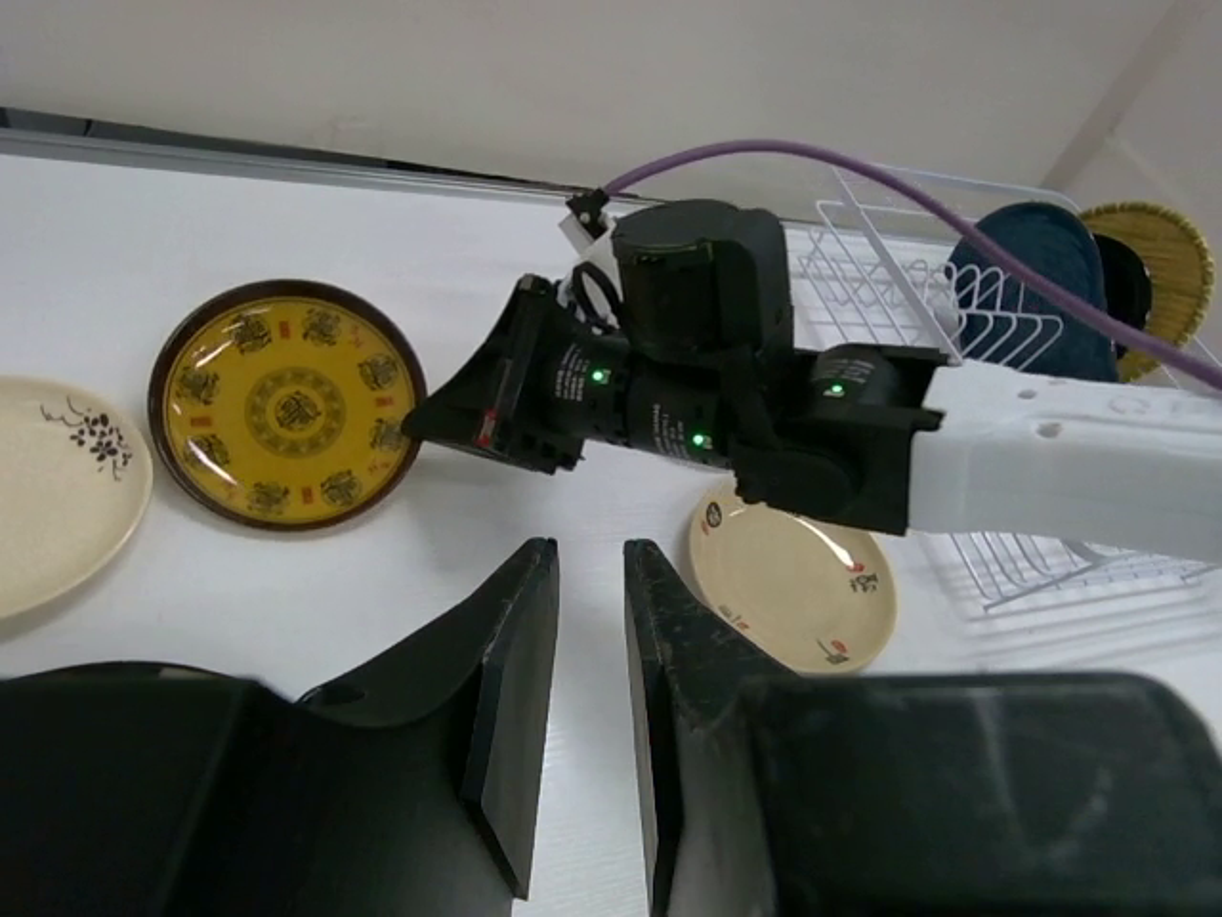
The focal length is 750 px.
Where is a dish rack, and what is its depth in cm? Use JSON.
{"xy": [854, 266], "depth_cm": 76.0}
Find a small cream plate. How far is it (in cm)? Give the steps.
Position in the image: (799, 583)
Endpoints: (689, 549), (895, 626)
Size in pixels = √((895 − 689)² + (626 − 549)²) = 220 px
Physical size ≈ 14.7 cm
Distance from the camera = focal length × physical size ÷ size in pixels = 750 × 14.7 ÷ 220 = 50.1 cm
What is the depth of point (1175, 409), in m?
0.27
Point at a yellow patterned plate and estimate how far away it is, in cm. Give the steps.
Position in the image: (287, 383)
Endpoints: (287, 281), (287, 528)
Size in pixels = 528 − 281 = 247 px
Physical size ≈ 14.2 cm
Distance from the camera = focal length × physical size ÷ size in pixels = 750 × 14.2 ÷ 247 = 43.1 cm
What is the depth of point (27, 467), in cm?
38.4
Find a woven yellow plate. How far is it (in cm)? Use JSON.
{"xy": [1173, 249], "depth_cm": 63.5}
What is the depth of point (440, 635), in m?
0.09
